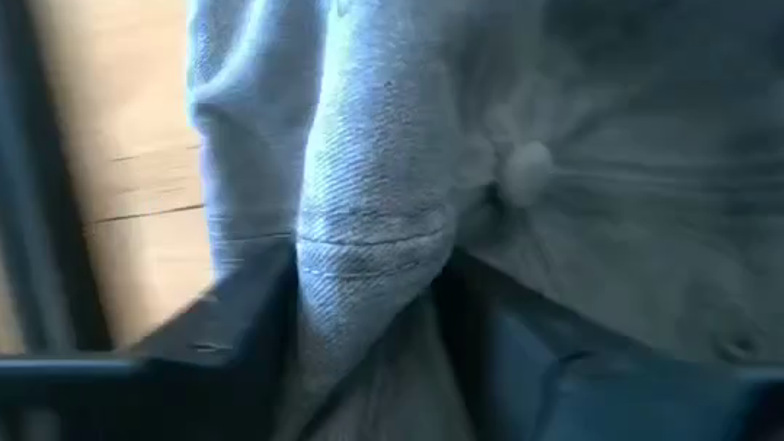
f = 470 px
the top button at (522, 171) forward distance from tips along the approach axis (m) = 0.014
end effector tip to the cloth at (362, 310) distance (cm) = 2.8
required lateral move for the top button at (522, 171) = right
